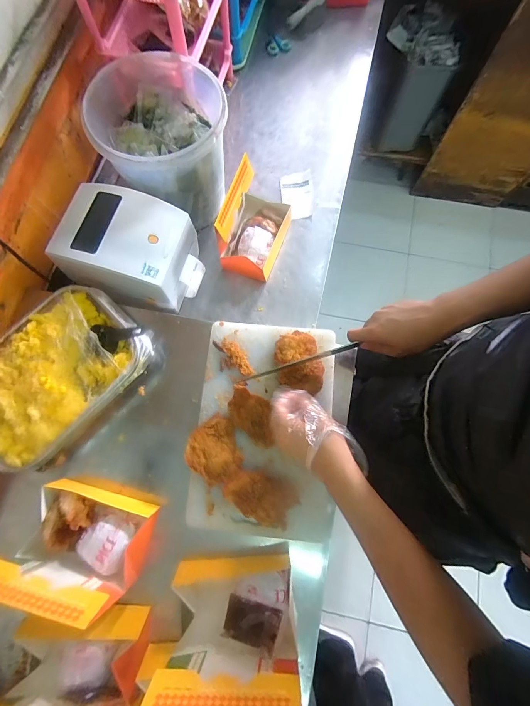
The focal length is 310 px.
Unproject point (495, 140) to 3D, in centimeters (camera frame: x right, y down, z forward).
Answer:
(88.4, -81.9, 119.3)

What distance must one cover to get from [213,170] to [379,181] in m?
1.263

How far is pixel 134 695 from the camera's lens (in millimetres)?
434

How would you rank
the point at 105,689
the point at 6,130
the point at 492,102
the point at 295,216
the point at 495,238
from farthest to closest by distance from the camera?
the point at 495,238, the point at 492,102, the point at 295,216, the point at 6,130, the point at 105,689

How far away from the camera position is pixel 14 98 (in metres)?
0.510

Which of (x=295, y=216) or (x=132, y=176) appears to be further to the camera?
(x=295, y=216)

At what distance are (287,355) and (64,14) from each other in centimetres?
73.8

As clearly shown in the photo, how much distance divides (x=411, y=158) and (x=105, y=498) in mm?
1738

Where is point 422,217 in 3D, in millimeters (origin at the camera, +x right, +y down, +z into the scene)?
(813, -700, 1602)

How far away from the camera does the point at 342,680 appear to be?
3.456 ft

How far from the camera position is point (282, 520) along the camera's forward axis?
1.623ft

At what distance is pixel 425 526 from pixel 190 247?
60.9cm

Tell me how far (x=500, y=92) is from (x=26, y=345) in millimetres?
1576

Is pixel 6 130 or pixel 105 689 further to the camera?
pixel 6 130

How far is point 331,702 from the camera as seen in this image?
998 millimetres

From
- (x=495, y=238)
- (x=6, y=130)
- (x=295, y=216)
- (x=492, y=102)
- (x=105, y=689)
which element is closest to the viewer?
(x=105, y=689)

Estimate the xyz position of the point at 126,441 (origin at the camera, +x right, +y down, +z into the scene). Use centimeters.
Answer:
(-24.8, 15.8, 55.6)

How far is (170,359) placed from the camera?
1.939 ft

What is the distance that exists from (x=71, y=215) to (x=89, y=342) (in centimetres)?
23.6

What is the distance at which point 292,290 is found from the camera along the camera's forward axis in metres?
0.704

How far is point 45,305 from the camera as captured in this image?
54.8 cm

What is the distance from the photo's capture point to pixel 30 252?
608 mm

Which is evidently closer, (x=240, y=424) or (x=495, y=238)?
(x=240, y=424)
